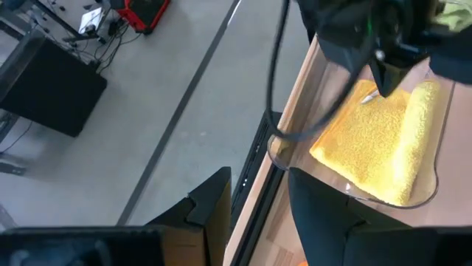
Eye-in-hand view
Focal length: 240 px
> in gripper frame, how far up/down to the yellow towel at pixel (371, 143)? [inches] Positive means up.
-2.6
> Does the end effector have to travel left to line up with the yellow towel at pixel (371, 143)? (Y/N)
N
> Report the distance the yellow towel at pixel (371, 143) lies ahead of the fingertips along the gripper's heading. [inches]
8.2
